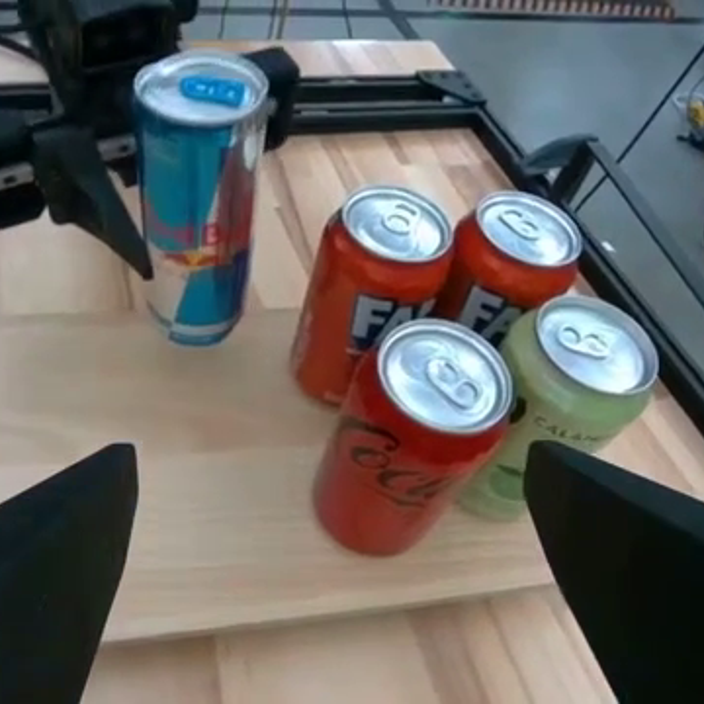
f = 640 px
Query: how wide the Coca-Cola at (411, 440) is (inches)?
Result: About 2.2 inches across.
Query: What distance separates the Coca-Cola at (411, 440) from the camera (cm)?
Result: The Coca-Cola at (411, 440) sits about 24.3 centimeters away.
